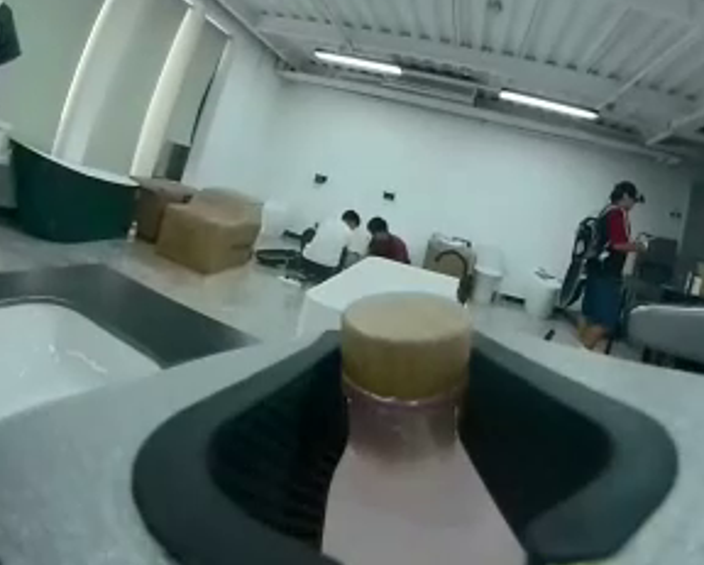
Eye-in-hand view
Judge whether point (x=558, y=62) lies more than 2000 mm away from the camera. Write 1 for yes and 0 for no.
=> 1
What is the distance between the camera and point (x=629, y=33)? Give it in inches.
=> Close to 81.2 in.
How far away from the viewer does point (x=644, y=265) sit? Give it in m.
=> 4.076 m from the camera.
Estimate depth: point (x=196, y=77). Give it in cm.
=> It's roughly 409.7 cm from the lens.
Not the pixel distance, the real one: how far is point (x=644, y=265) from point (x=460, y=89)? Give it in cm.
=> ~342.0 cm
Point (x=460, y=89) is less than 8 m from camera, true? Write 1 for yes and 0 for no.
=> 1
